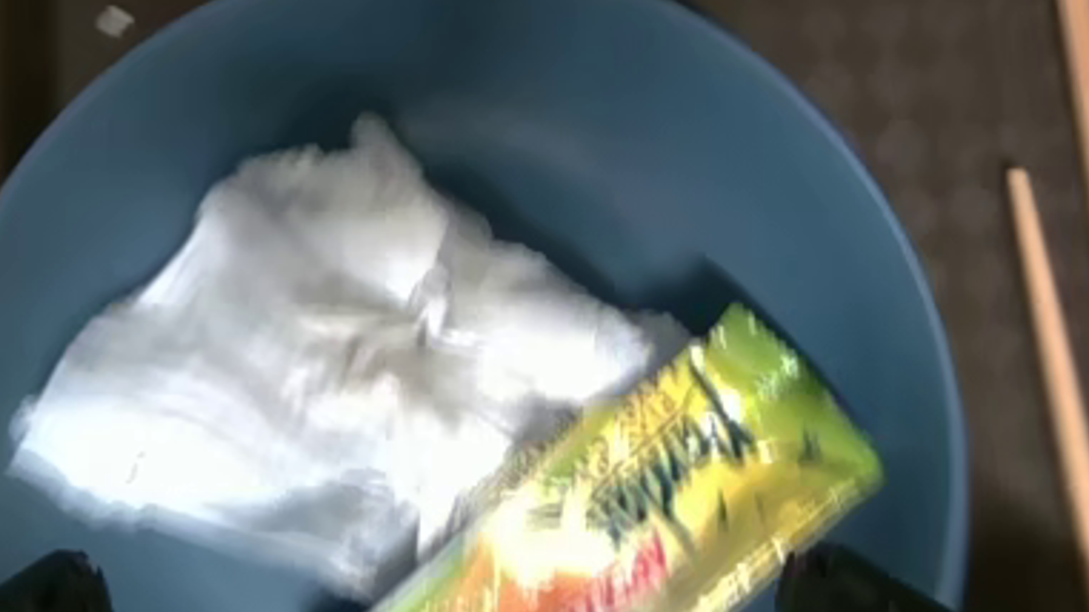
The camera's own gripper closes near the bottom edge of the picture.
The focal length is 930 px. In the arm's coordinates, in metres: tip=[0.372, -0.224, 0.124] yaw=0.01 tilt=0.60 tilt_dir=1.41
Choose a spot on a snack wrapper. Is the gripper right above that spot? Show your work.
Snack wrapper: pixel (644, 521)
Where the gripper would land: (373, 492)
Gap right in the image: about 0.060 m
Gap up in the image: about -0.006 m
Image right, in the arm's axes = (cos(yaw), sin(yaw)) = (cos(0.01), sin(0.01)) = (1.000, 0.010)
Image up, in the arm's axes = (-sin(yaw), cos(yaw)) = (-0.010, 1.000)
Move = gap right * image right + gap up * image up = 0.060 * (1.000, 0.010) + (-0.006) * (-0.010, 1.000) = (0.060, -0.005) m
Goal = tip + move = (0.372, -0.224) + (0.060, -0.005) = (0.432, -0.229) m
Distance to move = sqrt(0.060^2 + (-0.005)^2) = 0.060 m
Lined up (within 0.02 m)? 0.060 >= 0.02, so no
